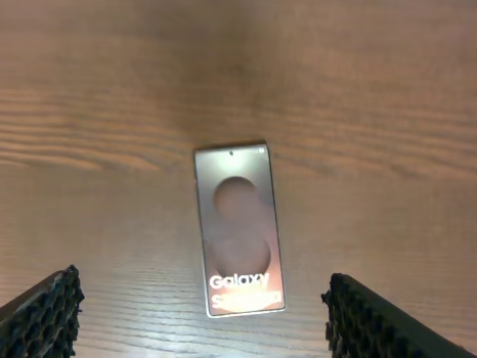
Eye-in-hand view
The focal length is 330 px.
What lateral correction lines the TCP up with the phone seen at column 239, row 230? No need to be exact.
1 inch to the right.

Along the line the hand is pointing, how far ahead of the fingertips does the phone seen at column 239, row 230 lie? No need to be exact.
About 8 inches.

